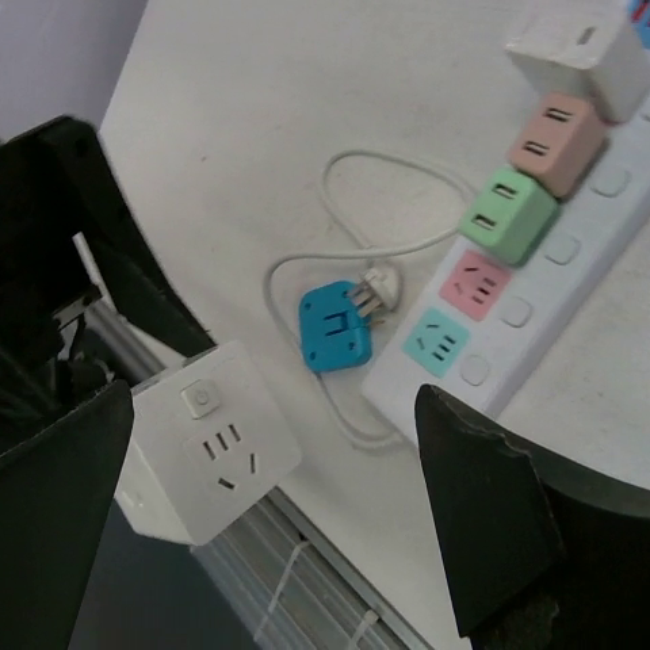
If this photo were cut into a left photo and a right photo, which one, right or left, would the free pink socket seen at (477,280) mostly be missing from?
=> left
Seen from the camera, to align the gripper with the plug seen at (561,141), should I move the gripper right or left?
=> right
